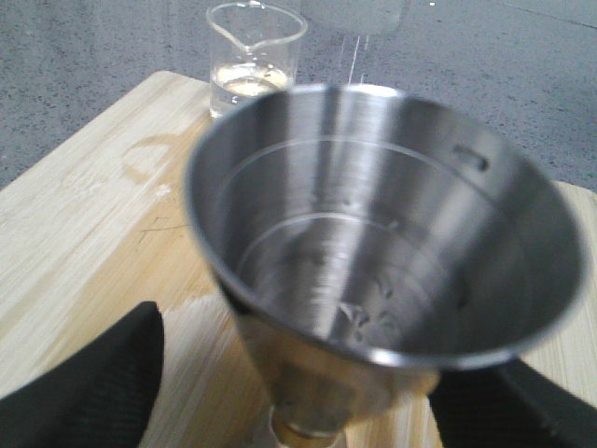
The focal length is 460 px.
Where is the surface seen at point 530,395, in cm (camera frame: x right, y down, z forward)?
(3.7, 3.1, 7.5)

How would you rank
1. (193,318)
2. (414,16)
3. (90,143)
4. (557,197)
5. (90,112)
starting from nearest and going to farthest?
(557,197)
(193,318)
(90,143)
(90,112)
(414,16)

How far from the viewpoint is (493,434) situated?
82 mm

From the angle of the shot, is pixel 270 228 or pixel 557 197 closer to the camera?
pixel 557 197

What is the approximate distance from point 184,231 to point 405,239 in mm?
130

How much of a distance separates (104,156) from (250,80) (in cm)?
8.2

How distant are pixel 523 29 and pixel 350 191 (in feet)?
1.730

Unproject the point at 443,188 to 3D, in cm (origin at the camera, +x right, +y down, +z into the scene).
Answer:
(2.6, -0.3, 8.2)

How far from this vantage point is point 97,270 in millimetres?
181

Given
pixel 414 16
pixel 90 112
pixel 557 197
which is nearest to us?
pixel 557 197

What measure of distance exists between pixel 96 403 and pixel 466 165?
73 mm

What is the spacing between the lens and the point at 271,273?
0.327ft

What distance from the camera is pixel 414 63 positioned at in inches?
16.18

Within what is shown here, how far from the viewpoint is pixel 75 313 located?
6.50 inches

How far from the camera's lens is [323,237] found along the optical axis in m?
0.100

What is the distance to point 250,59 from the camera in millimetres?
219

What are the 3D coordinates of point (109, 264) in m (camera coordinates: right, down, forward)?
(-0.075, 0.023, 0.183)

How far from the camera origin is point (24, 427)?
6.3 centimetres

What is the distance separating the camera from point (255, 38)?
9.60 inches

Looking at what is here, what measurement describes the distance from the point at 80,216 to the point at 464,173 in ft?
0.566

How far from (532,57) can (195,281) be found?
0.427 metres

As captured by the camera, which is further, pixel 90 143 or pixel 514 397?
pixel 90 143
